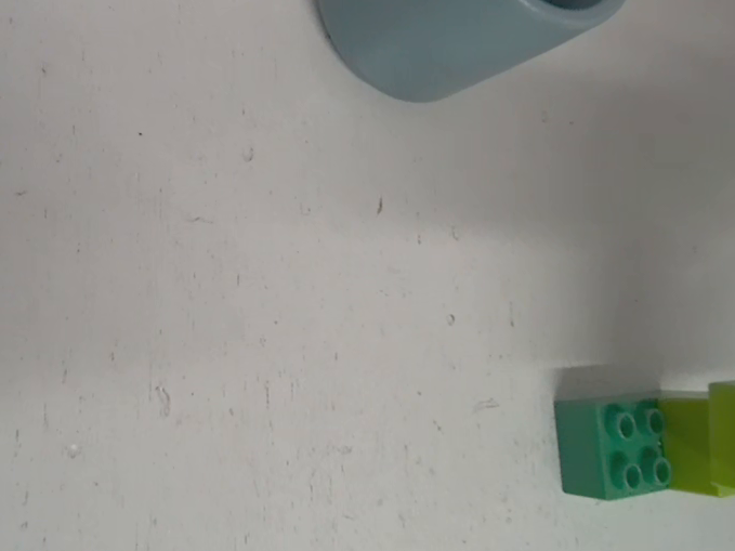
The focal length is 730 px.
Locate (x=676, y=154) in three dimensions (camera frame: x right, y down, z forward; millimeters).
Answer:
(134, -55, 370)

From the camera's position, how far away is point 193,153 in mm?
224

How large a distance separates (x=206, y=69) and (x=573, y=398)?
18.5 cm

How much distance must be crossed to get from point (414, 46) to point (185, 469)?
14.3 centimetres

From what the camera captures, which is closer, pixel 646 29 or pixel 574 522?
pixel 574 522

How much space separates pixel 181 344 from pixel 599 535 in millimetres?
183

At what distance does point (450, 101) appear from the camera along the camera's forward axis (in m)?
0.292

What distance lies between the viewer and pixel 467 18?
0.221 meters

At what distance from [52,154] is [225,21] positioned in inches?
2.99

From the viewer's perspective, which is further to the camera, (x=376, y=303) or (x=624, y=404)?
(x=624, y=404)

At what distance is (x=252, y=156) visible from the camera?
9.34 inches

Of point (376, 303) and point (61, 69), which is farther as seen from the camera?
point (376, 303)

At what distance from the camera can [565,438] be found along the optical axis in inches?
12.01

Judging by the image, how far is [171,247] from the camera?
0.712 ft

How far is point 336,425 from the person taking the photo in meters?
0.247

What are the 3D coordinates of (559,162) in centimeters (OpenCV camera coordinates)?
(7.4, -4.5, 32.3)

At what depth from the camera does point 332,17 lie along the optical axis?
0.822 ft

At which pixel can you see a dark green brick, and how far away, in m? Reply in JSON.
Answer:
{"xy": [614, 450], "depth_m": 0.297}

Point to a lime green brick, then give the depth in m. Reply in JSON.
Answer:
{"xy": [693, 445], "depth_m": 0.304}
